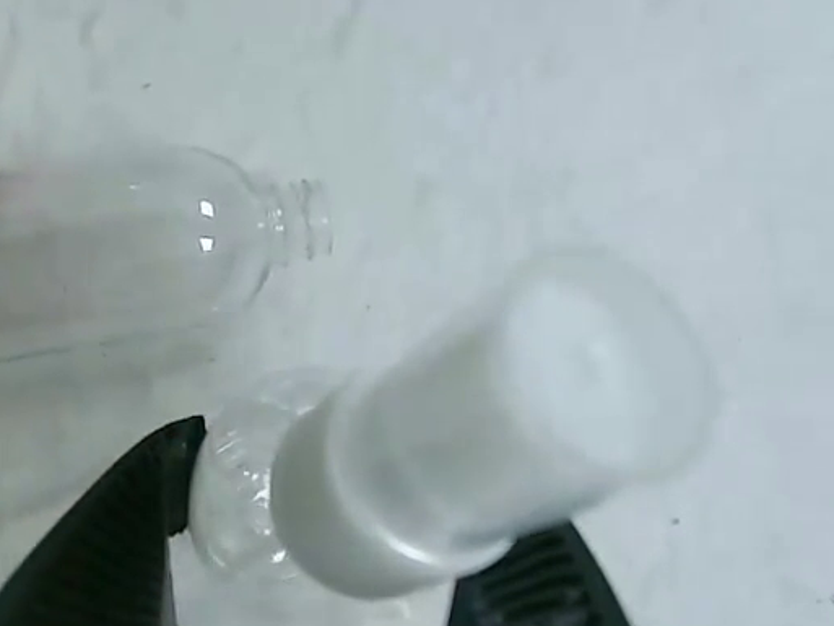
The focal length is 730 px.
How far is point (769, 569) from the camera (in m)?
0.196
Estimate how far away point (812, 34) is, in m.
0.224
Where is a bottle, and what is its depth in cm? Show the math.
Position in the image: (161, 246)
Edges: (46, 178), (81, 345)
Size in pixels = √((81 - 46)² + (345 - 178)²) = 171 px
Actual size ≈ 4.8 cm
Distance from the camera = focal length × actual size / size in pixels = 730 × 4.8 / 171 = 20.5 cm
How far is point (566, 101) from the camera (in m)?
0.216
